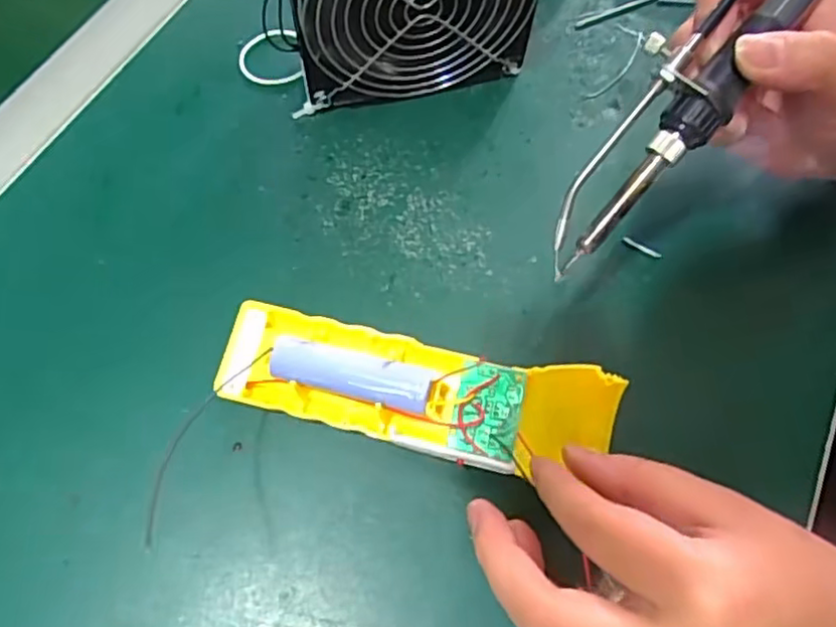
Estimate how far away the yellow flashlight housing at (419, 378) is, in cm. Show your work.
Endpoints: (220, 360), (612, 434)
Actual size ≈ 16.2 cm
Size in the image = √((612 - 220)² + (434 - 360)²) = 399 px
Focal length ≈ 660 px
Depth = focal length · actual size / size in the image = 660 · 16.2 / 399 = 26.8 cm
